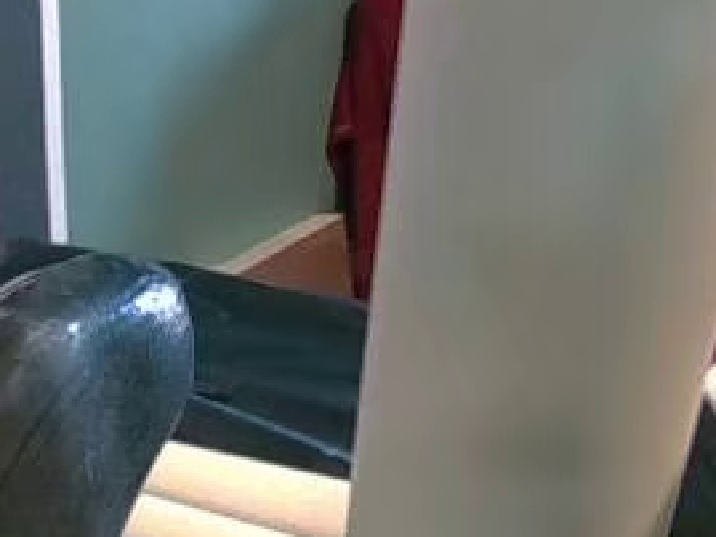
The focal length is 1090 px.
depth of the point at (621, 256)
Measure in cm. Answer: About 8.0 centimeters from the camera.
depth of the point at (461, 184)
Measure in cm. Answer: About 7.8 centimeters from the camera.
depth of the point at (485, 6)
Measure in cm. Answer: About 7.4 centimeters from the camera.
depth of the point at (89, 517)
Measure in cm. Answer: About 8.1 centimeters from the camera.
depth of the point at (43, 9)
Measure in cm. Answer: About 98.3 centimeters from the camera.
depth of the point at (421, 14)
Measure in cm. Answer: About 7.8 centimeters from the camera.
